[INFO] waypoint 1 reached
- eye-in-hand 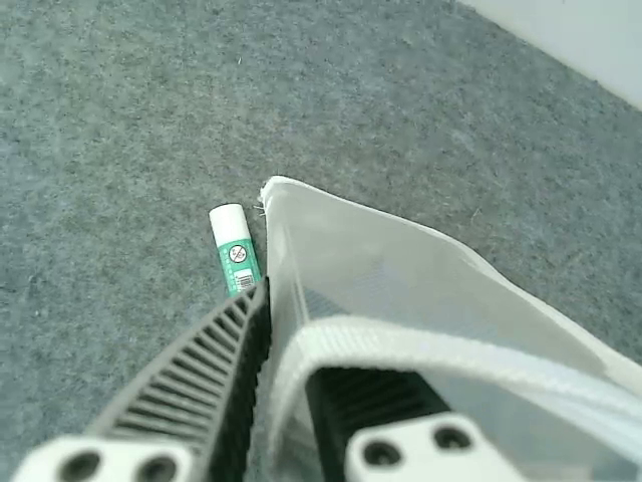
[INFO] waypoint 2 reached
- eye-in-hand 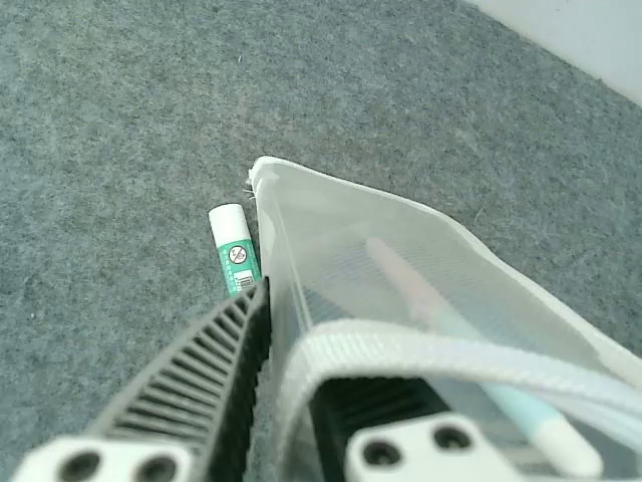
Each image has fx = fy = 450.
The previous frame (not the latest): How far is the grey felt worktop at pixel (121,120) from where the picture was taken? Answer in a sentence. The grey felt worktop at pixel (121,120) lies at roughly 30.4cm from the camera.
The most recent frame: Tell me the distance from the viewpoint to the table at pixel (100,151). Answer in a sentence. The z-distance from the camera to the table at pixel (100,151) is 28.9cm.
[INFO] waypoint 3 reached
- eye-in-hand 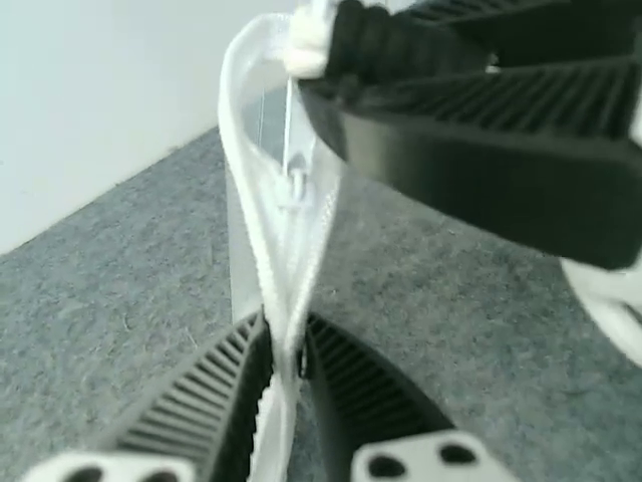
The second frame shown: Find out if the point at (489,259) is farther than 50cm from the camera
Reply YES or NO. NO
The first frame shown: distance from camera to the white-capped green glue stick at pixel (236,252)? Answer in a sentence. The z-distance from the camera to the white-capped green glue stick at pixel (236,252) is 27.7cm.
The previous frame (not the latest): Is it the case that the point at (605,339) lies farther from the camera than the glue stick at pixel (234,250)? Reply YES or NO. YES
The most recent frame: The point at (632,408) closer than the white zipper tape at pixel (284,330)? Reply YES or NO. NO
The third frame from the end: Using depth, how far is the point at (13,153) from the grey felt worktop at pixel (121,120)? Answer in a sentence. The distance separating the point at (13,153) and the grey felt worktop at pixel (121,120) is roughly 6.7cm.
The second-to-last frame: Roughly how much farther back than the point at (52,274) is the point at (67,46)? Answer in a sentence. From the viewpoint, the point at (67,46) is farther than the point at (52,274) by approximately 5.5cm.
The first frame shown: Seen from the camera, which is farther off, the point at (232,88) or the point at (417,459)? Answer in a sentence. Of the pair the point at (232,88) and the point at (417,459), the one farther out is the point at (232,88).
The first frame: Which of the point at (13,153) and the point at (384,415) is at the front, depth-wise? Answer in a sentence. Looking at the point at (13,153) and the point at (384,415), the camera sits closer to the point at (384,415).
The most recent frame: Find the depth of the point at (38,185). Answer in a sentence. Relative to the camera, the point at (38,185) sits at a depth of 47.3cm.
